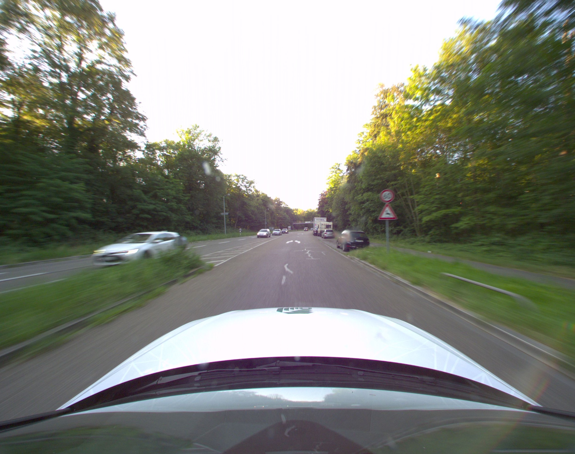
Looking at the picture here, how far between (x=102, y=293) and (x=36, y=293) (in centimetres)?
101

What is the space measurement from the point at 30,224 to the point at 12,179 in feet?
14.4

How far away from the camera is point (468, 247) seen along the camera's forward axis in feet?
38.5

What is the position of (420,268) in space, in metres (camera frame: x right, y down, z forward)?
(3.69, 1.20, 6.14)

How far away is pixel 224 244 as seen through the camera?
22326 millimetres

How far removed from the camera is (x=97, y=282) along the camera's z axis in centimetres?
474

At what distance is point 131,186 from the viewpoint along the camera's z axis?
26299mm

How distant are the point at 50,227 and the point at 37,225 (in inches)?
26.1

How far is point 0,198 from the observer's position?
15.2m

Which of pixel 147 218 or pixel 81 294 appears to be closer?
pixel 81 294

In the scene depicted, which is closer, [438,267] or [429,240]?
[438,267]

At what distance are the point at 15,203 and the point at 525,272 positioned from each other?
29326 mm

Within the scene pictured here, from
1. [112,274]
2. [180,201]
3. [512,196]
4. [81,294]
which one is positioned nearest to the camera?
[81,294]

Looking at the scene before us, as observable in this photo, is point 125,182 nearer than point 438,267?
No

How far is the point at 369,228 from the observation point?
88.7ft

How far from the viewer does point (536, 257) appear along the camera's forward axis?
828 cm

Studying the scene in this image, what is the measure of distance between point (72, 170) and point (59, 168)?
1040 millimetres

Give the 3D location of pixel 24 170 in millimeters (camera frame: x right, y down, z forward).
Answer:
(-20468, -4200, 16474)

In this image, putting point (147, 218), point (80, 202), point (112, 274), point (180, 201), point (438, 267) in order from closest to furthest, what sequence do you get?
1. point (112, 274)
2. point (438, 267)
3. point (80, 202)
4. point (147, 218)
5. point (180, 201)

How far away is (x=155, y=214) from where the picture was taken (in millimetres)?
26143

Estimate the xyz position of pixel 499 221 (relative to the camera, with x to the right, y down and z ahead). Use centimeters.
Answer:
(1106, -21, 1147)

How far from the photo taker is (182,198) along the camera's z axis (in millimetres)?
32303

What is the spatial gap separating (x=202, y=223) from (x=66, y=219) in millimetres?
25834
